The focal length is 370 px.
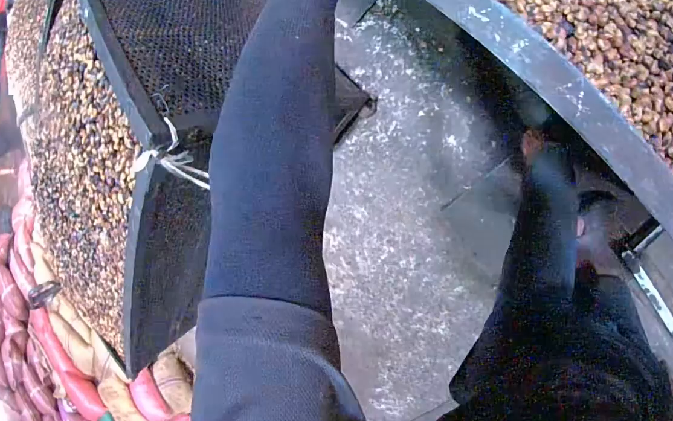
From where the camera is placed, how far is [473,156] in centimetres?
122.5

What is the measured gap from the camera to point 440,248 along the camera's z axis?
55.62 inches

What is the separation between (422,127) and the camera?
1.30 m

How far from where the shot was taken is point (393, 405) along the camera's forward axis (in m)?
1.85

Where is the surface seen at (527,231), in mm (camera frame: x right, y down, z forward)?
(334, 37, 590)

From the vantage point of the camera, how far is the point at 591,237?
1.01 m

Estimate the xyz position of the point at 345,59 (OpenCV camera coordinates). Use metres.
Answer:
(0.010, -0.583, 1.364)

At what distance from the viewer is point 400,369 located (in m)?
1.74

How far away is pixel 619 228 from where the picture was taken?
98.3 centimetres

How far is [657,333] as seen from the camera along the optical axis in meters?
0.92

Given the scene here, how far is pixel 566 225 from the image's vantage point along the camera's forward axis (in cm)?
63.2

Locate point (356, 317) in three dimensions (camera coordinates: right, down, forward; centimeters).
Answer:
(8.6, 52.2, 177.7)
